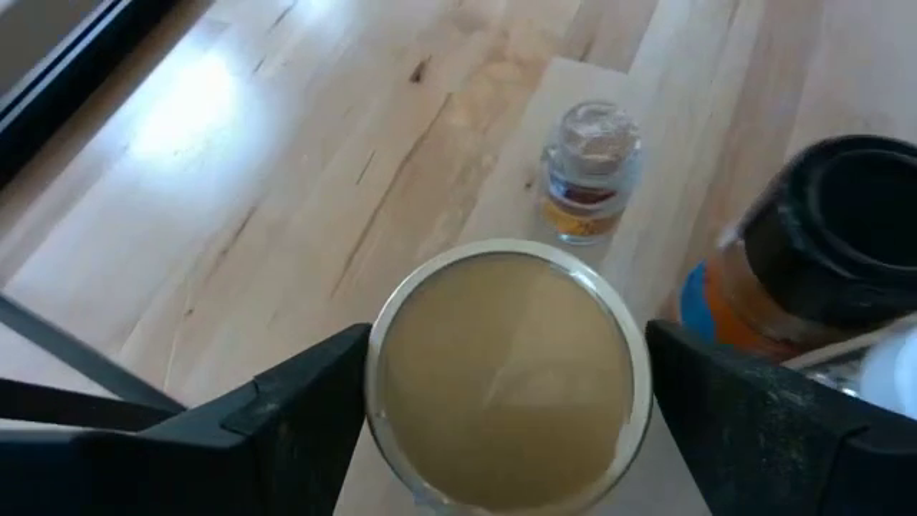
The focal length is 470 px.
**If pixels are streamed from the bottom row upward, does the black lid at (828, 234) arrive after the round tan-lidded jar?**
yes

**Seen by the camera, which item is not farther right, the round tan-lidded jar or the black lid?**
the round tan-lidded jar

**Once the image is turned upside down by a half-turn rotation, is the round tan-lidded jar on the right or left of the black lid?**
right

